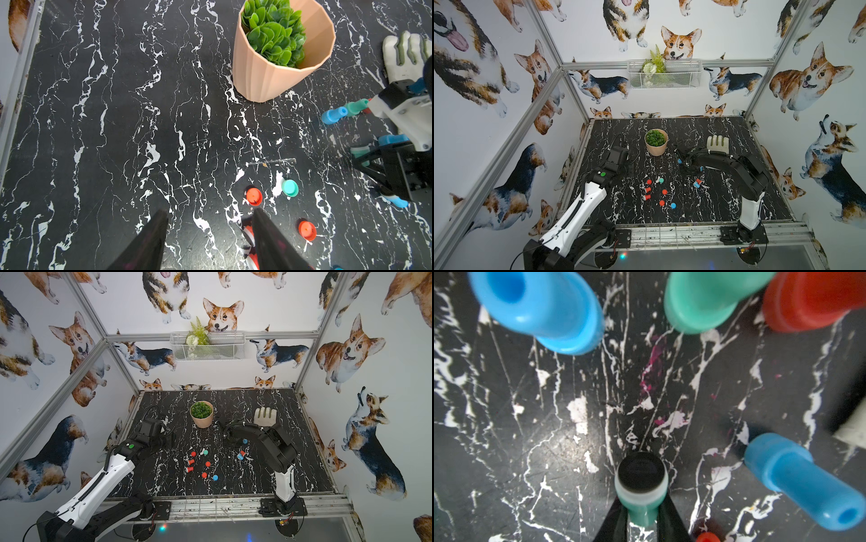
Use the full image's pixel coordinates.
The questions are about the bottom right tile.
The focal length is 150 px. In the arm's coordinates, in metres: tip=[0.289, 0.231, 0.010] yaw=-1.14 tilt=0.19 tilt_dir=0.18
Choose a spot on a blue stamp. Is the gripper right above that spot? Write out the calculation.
Blue stamp: at (539, 311)
Spot straight below the gripper: (644, 495)
Gap right in the picture ~ -0.026 m
Gap up in the picture ~ 0.085 m
Picture right, in the arm's axes = (cos(yaw), sin(yaw)) = (cos(-1.14), sin(-1.14)) = (0.418, -0.909)
Picture up, in the arm's axes = (-sin(yaw), cos(yaw)) = (0.909, 0.418)
Move = gap right * picture right + gap up * picture up = -0.026 * (0.418, -0.909) + 0.085 * (0.909, 0.418) = (0.066, 0.059) m
Goal = tip + move = (0.289, 0.231) + (0.066, 0.059) = (0.355, 0.290) m
Length of the move = sqrt(0.066**2 + 0.059**2) = 0.089 m
Lined up (within 0.02 m)? 0.089 >= 0.02, so no
